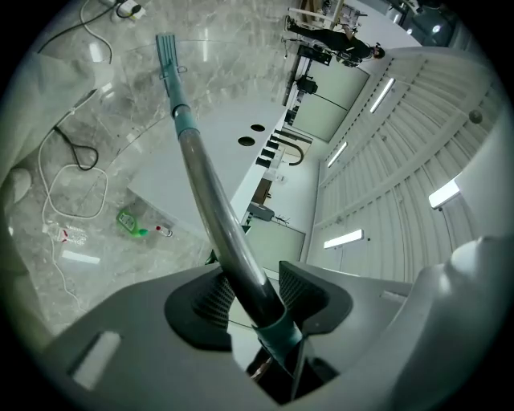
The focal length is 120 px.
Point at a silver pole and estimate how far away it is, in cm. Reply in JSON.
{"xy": [259, 300], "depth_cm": 8.0}
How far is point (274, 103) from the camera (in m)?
1.113
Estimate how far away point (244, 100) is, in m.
1.049
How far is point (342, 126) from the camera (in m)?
4.051
